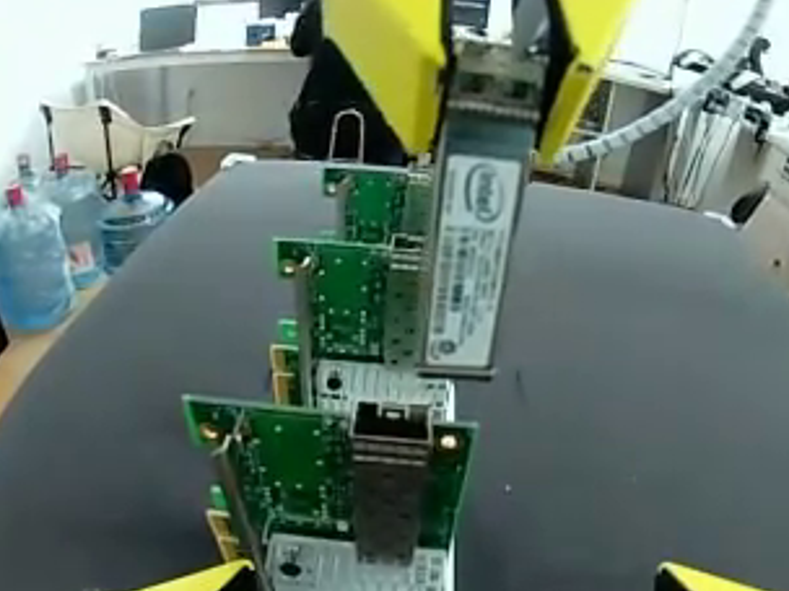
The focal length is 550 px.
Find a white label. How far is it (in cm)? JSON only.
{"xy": [484, 185], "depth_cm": 7.8}
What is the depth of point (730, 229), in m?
0.668
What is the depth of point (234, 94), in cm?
268.7
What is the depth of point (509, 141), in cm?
7.5
